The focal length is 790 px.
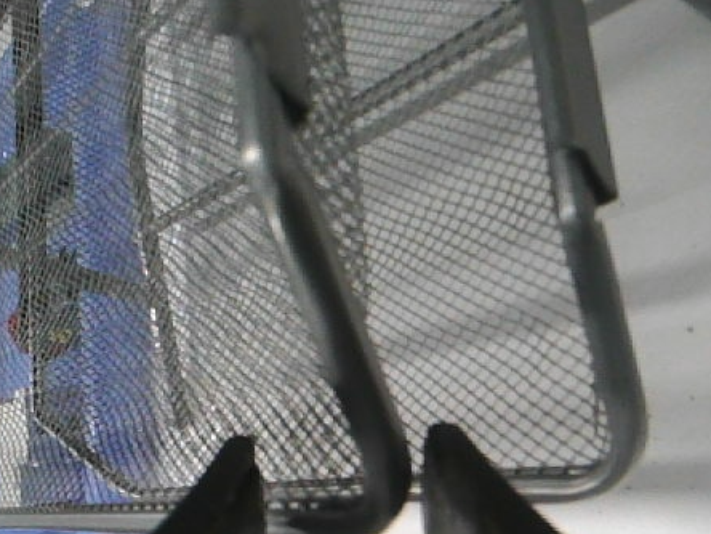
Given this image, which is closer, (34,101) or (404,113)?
(404,113)

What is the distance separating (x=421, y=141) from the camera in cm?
24.3

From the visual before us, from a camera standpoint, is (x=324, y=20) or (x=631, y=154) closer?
(x=324, y=20)

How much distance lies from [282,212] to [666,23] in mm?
147

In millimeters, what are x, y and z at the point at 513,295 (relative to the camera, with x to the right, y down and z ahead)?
(44, 8, 219)

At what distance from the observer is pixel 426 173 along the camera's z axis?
241 mm

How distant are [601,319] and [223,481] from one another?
0.067 metres

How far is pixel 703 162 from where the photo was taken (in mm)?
184

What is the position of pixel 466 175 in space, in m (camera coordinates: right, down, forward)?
(0.032, -0.026, 0.230)

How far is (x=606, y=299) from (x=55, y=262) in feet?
0.679

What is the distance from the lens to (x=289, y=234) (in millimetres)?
84

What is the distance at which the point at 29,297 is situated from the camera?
0.906 feet

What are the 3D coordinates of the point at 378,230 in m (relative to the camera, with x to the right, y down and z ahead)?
(0.007, -0.012, 0.255)

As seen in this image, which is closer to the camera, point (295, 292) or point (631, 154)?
point (295, 292)

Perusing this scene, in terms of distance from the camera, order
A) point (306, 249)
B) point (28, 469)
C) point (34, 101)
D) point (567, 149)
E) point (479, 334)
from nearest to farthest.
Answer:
point (306, 249) → point (567, 149) → point (479, 334) → point (28, 469) → point (34, 101)

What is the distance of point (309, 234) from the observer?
0.085m

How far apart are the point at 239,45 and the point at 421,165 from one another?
0.163 metres

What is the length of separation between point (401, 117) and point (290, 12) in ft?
0.537

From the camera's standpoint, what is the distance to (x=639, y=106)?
198mm

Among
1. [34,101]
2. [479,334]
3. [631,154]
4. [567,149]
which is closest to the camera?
[567,149]

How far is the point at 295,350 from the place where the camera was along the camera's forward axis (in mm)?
208

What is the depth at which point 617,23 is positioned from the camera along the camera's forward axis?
0.204 metres

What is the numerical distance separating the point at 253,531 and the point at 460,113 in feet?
0.533
